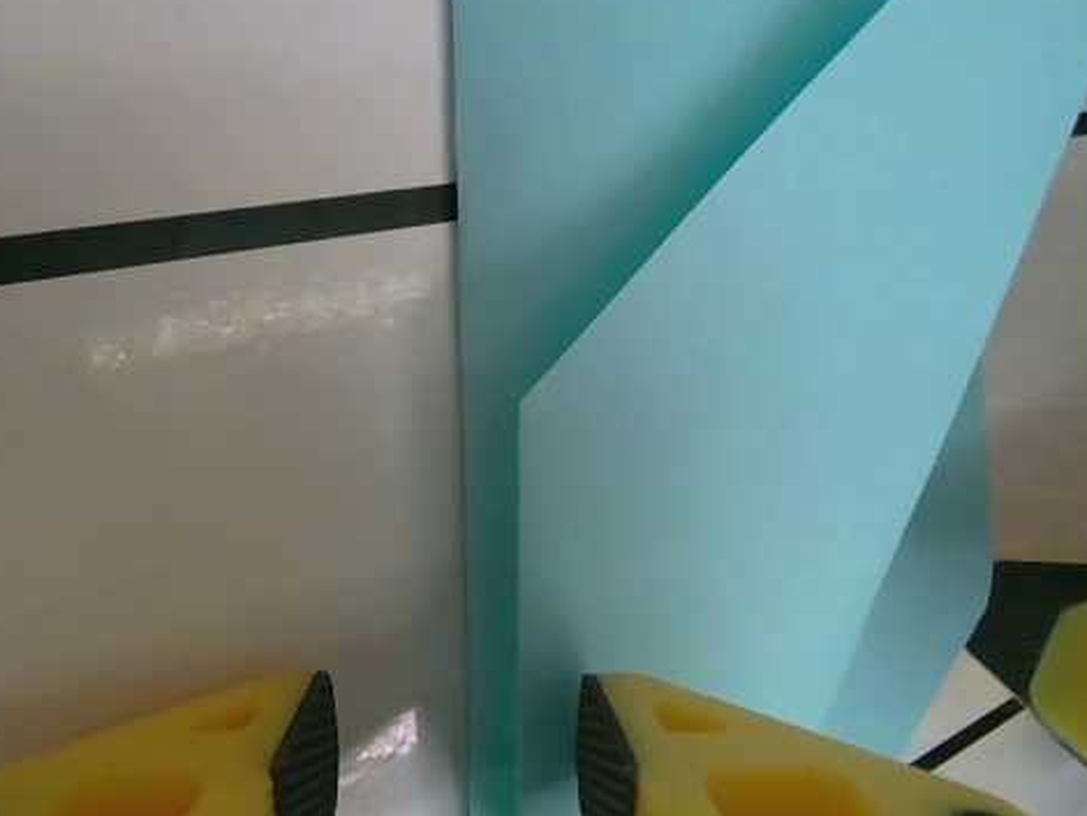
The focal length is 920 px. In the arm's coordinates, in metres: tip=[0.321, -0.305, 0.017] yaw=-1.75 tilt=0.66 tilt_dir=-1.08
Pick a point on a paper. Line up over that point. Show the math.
Paper: pixel (768, 79)
Going straight down, the gripper lands at: (418, 685)
Gap right in the picture ~ 0.034 m
Gap up in the picture ~ 0.066 m
Picture right, in the arm's axes = (cos(yaw), sin(yaw)) = (cos(-1.75), sin(-1.75)) = (-0.178, -0.984)
Picture up, in the arm's axes = (-sin(yaw), cos(yaw)) = (0.984, -0.178)
Move = gap right * picture right + gap up * picture up = 0.034 * (-0.178, -0.984) + 0.066 * (0.984, -0.178) = (0.059, -0.045) m
Goal = tip + move = (0.321, -0.305) + (0.059, -0.045) = (0.380, -0.350) m
Length of the move = sqrt(0.059**2 + (-0.045)**2) = 0.074 m
Already lined up (within 0.02 m)? 0.074 >= 0.02, so no
